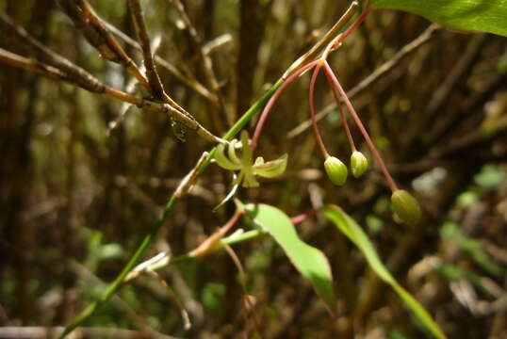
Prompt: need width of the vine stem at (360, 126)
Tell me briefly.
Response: Just about 0.1 cm.

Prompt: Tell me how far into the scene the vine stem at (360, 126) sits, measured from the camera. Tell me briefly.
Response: The vine stem at (360, 126) sits about 9.8 cm away.

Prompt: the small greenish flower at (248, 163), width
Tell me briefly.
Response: Somewhere near 1.1 cm.

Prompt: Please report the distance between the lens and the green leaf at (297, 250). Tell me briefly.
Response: Looks like 10.6 cm.

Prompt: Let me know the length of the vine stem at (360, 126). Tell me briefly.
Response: It's about 2.2 cm long.

